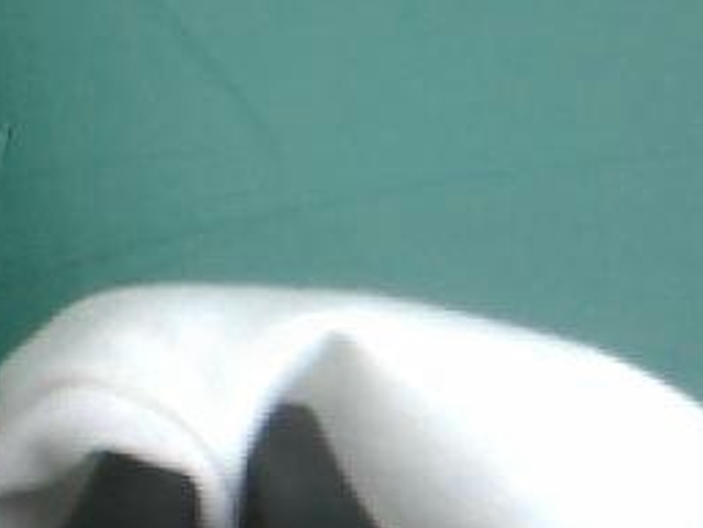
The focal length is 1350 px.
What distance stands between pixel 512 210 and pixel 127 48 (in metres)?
0.07

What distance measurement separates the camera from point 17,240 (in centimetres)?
22.3

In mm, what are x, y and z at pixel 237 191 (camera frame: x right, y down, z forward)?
(-19, -12, 229)

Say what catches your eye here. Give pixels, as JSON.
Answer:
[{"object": "T-shirt", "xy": [501, 488]}]

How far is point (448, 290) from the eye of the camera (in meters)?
0.23

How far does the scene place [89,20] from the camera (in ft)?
0.75

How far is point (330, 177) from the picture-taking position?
232mm

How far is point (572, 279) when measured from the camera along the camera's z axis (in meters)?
0.24

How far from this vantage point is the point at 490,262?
23.5cm

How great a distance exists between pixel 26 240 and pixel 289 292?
4.5cm

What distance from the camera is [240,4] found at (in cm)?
23.3

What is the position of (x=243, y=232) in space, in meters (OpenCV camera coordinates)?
(-0.018, -0.005, 0.229)

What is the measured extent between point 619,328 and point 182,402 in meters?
0.14

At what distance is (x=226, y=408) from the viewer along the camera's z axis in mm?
115

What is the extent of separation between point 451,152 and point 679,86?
0.04 m
